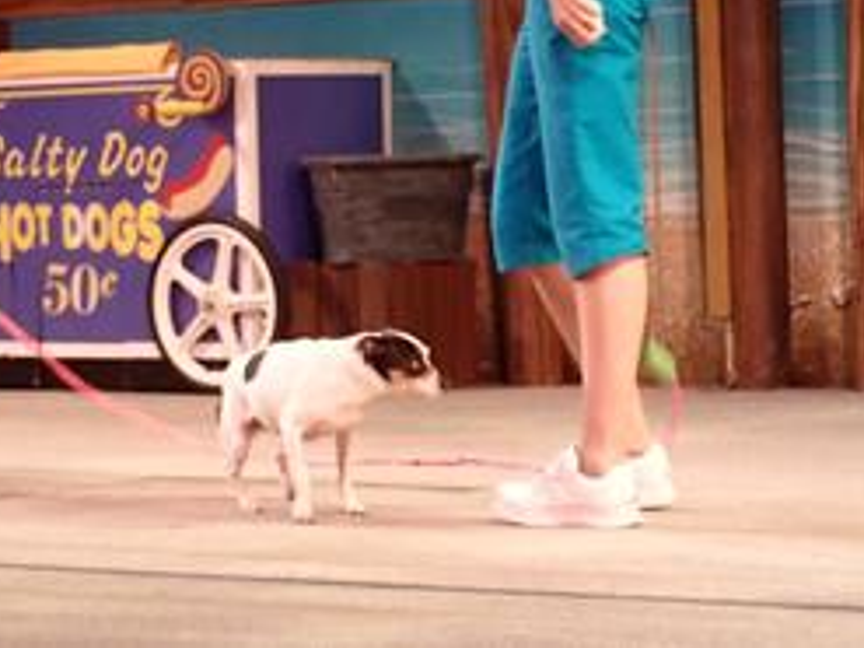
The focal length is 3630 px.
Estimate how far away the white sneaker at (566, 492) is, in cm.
600.8
